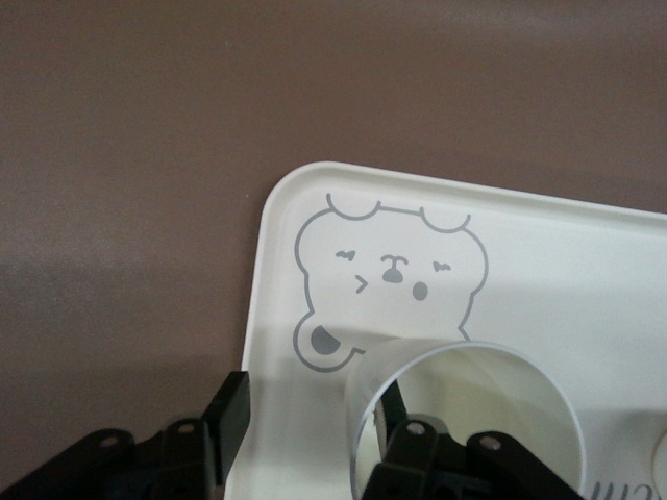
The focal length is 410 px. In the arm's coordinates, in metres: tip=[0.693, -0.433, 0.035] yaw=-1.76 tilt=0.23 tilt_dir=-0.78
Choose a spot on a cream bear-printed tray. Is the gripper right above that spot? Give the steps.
Cream bear-printed tray: at (373, 255)
Where the gripper would land: (306, 386)
Gap right in the image ≈ 0.035 m
Gap up in the image ≈ 0.065 m
Image right, in the arm's axes = (cos(yaw), sin(yaw)) = (cos(-1.76), sin(-1.76)) = (-0.188, -0.982)
Image up, in the arm's axes = (-sin(yaw), cos(yaw)) = (0.982, -0.188)
Move = gap right · image right + gap up · image up = 0.035 · (-0.188, -0.982) + 0.065 · (0.982, -0.188) = (0.057, -0.047) m
Target = tip + move = (0.693, -0.433) + (0.057, -0.047) = (0.750, -0.480) m
Distance to move = √(0.057² + (-0.047)²) = 0.074 m
Lined up (within 0.02 m)? 0.074 ≥ 0.02, so no
